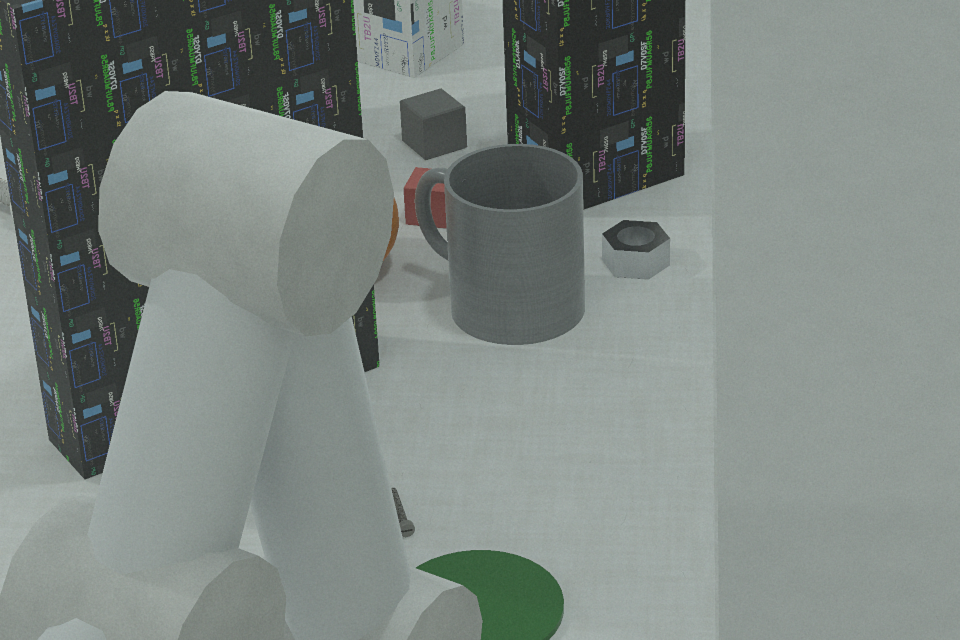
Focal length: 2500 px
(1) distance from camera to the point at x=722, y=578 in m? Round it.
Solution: approx. 2.8 m
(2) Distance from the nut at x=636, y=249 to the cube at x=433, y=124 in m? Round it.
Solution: approx. 0.2 m
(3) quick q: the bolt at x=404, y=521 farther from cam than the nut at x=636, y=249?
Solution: no
